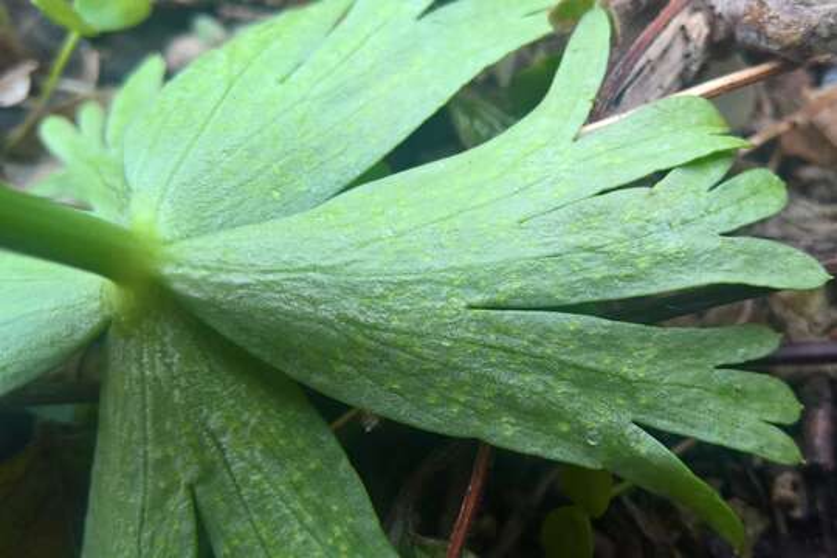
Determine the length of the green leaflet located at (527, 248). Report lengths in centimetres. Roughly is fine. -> 5 cm
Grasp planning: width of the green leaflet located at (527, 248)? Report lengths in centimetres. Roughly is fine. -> 3 cm
